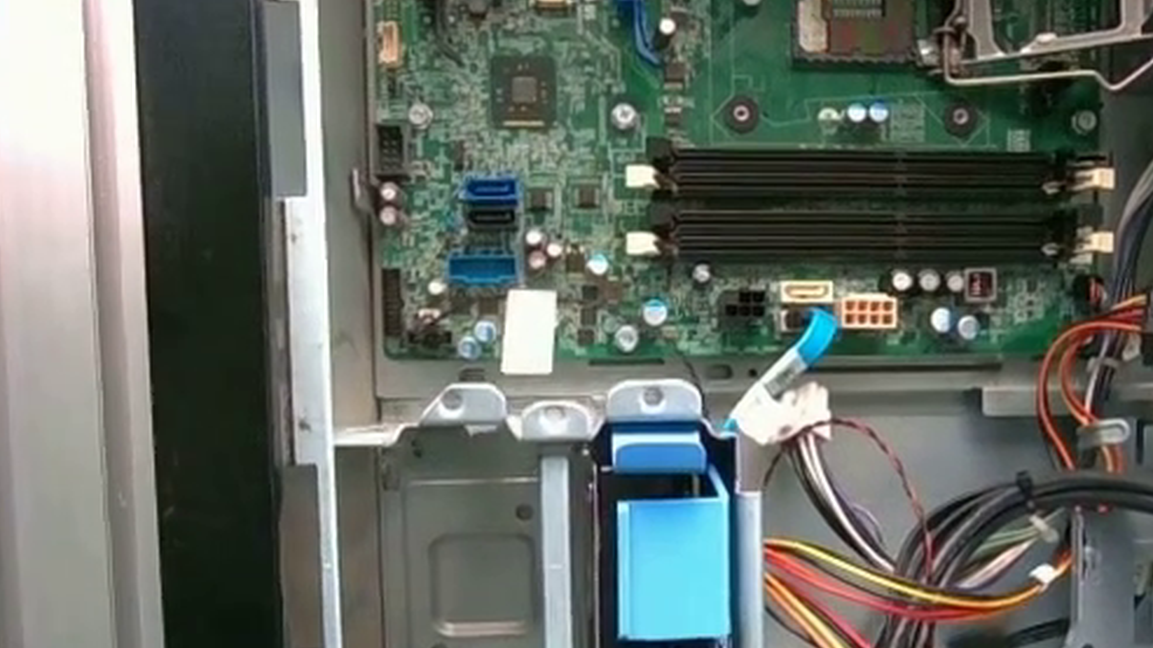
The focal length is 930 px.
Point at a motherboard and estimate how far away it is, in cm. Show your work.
Pixel: (670, 108)
Opposite edges: (373, 128), (1098, 128)
Size in the image = 1098 - 373 = 725 px
True size ≈ 24.2 cm
Depth = focal length * true size / size in the image = 930 * 24.2 / 725 = 31.0 cm
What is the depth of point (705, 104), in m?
0.305
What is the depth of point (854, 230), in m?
0.306
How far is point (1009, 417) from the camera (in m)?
0.333
